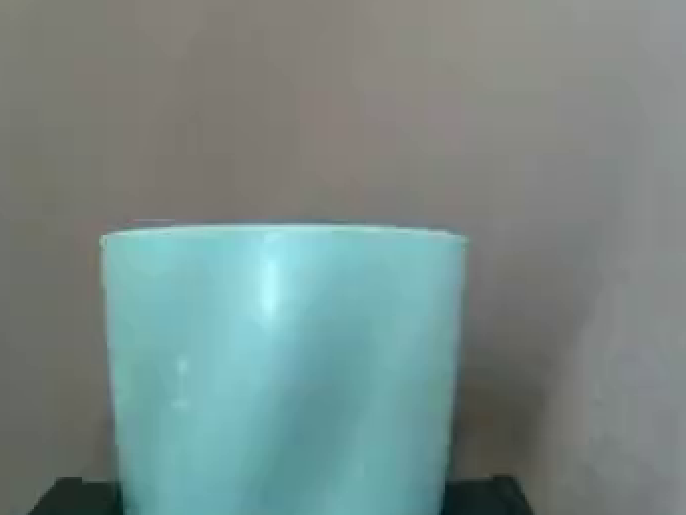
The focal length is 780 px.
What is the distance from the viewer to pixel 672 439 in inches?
6.71

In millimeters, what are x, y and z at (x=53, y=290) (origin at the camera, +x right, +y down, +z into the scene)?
(-76, 9, 203)

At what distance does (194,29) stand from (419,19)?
0.061 meters

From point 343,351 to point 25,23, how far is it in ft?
0.525

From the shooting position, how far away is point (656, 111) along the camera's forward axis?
18.6 cm

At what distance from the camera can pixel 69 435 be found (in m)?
0.194

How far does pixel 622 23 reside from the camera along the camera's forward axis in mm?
192

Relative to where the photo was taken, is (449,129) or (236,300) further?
(449,129)

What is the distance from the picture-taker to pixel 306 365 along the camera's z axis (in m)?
0.117

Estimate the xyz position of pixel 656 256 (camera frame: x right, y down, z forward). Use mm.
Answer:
(72, 0, 179)

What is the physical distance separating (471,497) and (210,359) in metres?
0.053

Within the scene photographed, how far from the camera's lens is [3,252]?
20.8 centimetres

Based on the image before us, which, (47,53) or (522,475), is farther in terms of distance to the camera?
(47,53)

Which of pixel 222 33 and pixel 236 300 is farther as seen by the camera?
pixel 222 33

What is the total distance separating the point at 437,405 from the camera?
0.430 ft

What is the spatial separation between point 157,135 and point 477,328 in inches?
3.85

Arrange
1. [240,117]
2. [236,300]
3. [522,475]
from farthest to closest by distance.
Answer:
[240,117]
[522,475]
[236,300]

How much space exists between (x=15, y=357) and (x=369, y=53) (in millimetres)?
121

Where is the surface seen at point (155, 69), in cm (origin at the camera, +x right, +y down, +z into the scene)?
(-5.1, -5.1, 21.1)

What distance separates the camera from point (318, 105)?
0.659ft

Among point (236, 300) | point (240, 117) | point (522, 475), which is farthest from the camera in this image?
point (240, 117)

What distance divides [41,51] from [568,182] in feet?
0.487

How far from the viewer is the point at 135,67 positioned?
212 millimetres
